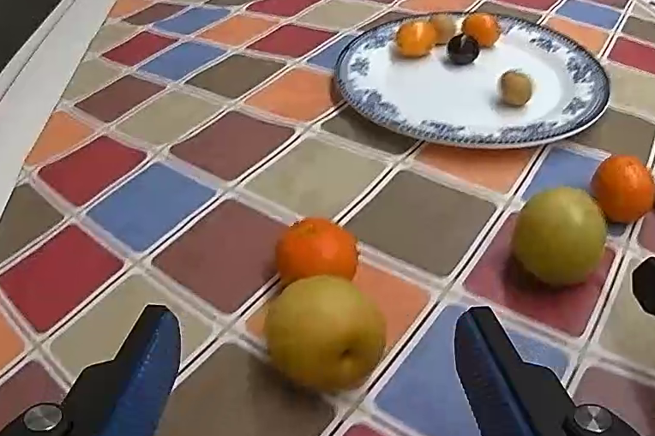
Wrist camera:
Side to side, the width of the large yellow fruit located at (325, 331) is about 47 mm.
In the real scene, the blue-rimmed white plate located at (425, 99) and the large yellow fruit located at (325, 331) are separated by 231 mm, point to point.
